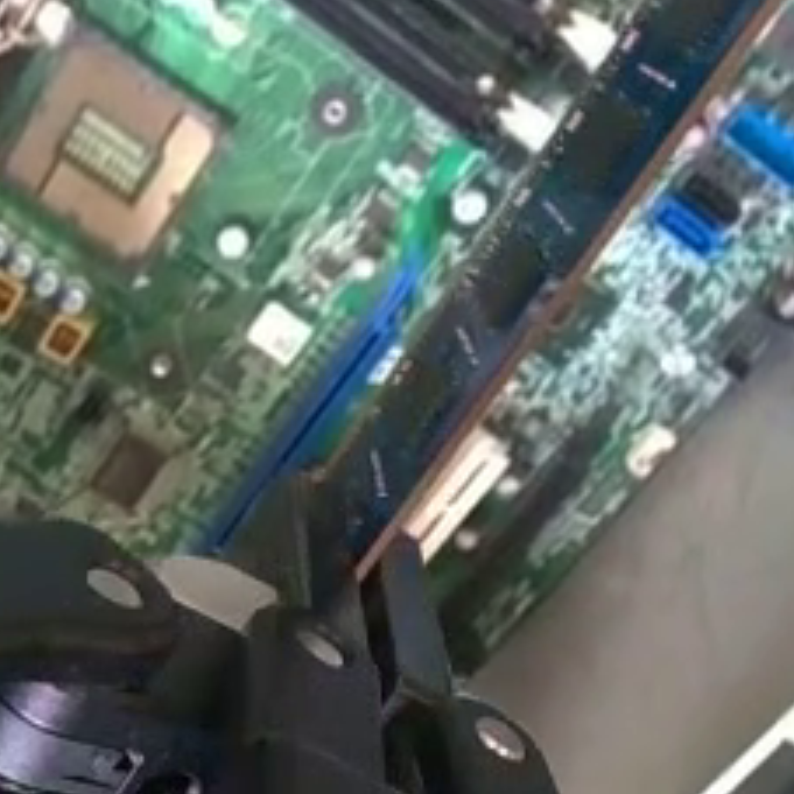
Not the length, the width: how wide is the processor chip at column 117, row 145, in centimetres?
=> 3.9
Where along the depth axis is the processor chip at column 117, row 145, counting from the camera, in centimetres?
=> 32.4
